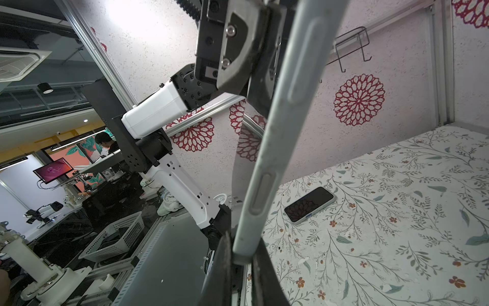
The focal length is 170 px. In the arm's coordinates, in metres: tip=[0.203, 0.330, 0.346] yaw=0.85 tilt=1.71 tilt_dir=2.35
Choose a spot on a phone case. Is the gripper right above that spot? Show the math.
Phone case: pixel (277, 132)
Spot straight below the gripper: below the picture
Gap right in the picture ≈ 0.037 m
Gap up in the picture ≈ -0.025 m (measured parallel to the ground, though from here the point appears above the landing spot)
Picture right, in the arm's axes = (cos(yaw), sin(yaw)) = (cos(0.85), sin(0.85)) = (0.660, 0.751)
Picture up, in the arm's axes = (-sin(yaw), cos(yaw)) = (-0.751, 0.660)
Move = gap right × picture right + gap up × picture up = 0.037 × (0.660, 0.751) + (-0.025) × (-0.751, 0.660) = (0.043, 0.011) m
Target = tip + move = (0.203, 0.330) + (0.043, 0.011) = (0.246, 0.341) m
Length of the move = √(0.043² + 0.011²) = 0.044 m
Lined up (within 0.02 m)? 0.044 ≥ 0.02, so no
